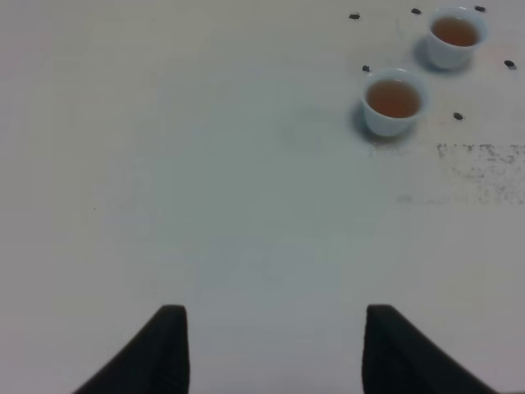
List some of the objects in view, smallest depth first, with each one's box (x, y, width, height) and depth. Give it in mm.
white cup: [361, 69, 69, 68], 375 mm
white cup: [427, 7, 60, 62], 420 mm

